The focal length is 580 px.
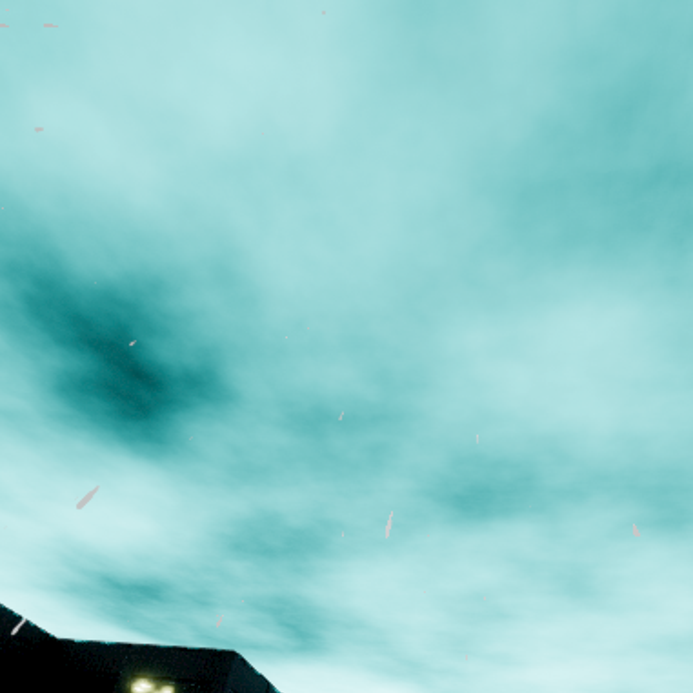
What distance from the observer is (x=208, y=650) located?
4187cm

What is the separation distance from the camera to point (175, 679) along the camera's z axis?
40756 mm

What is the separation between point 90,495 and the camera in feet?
8.18

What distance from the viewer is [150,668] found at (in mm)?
41886

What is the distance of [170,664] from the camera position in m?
41.7

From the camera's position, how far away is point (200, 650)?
42.0m

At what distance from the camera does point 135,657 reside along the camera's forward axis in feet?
140

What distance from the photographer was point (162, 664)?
41853mm
